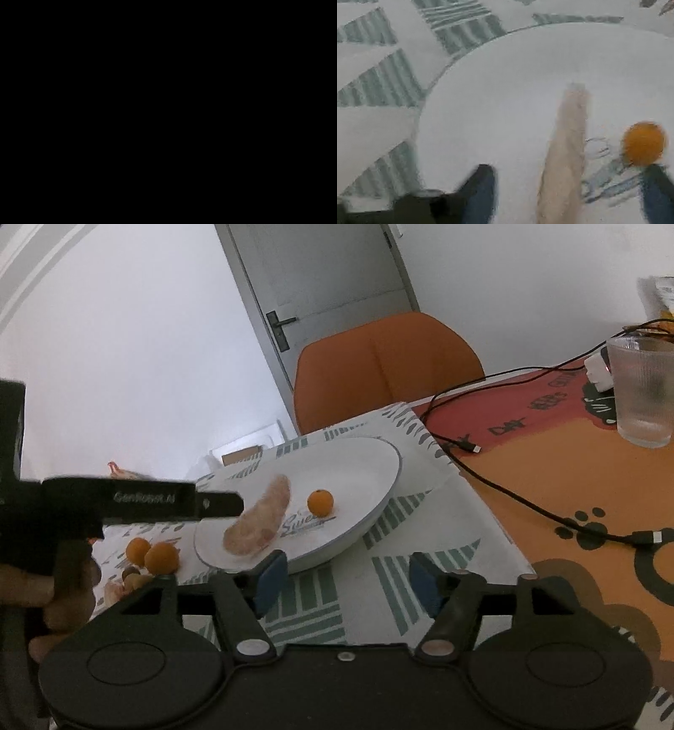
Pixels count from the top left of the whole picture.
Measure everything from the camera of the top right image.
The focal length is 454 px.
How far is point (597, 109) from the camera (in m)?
0.28
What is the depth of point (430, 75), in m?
0.30
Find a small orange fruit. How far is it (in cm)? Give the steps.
Pixel: (642, 140)
Edge pixels: (621, 144), (666, 144)
Span in the image = 666 - 621 = 45 px
Physical span ≈ 2.5 cm
Depth = focal length * physical span / span in the image = 454 * 2.5 / 45 = 25.2 cm
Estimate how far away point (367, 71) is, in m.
0.30
